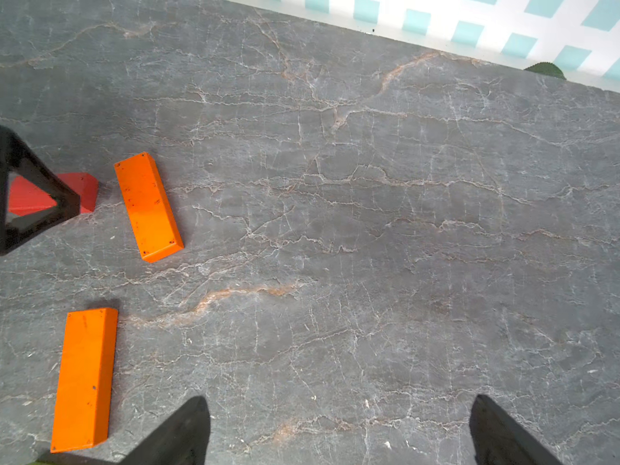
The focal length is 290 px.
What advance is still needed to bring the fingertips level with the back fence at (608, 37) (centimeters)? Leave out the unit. 31.6
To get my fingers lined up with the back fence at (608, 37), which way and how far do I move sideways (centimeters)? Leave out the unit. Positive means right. 28.4
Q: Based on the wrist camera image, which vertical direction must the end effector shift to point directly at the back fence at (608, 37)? up
